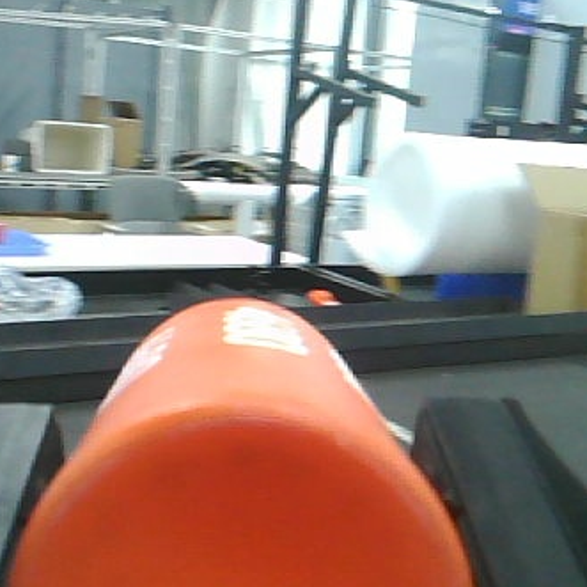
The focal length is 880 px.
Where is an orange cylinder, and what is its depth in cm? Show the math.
Location: (236, 520)
Edge pixels: (52, 485), (428, 485)
Size in the image = 428 − 52 = 376 px
True size ≈ 3.7 cm
Distance = focal length × true size ÷ size in the image = 880 × 3.7 ÷ 376 = 8.7 cm
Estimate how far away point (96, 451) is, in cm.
9.0
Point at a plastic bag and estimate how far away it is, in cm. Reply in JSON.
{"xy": [0, 295], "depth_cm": 174.3}
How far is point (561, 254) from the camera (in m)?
1.735
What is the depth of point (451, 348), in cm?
143.8
